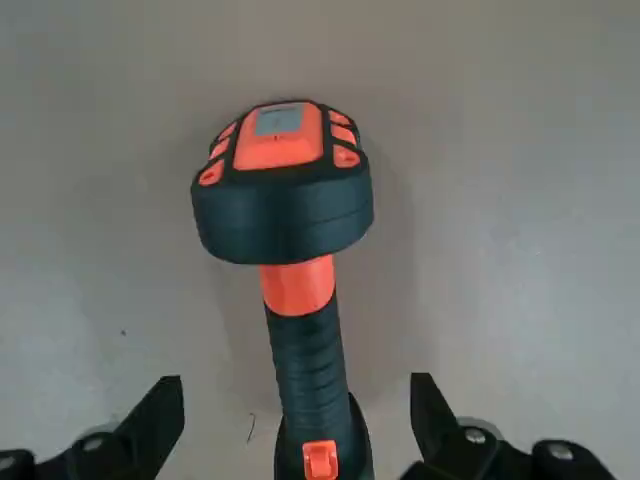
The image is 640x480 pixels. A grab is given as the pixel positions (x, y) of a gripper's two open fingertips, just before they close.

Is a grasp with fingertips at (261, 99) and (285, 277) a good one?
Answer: Yes

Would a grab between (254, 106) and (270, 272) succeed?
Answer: Yes

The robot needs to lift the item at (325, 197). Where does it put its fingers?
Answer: [[175, 183], [394, 160]]

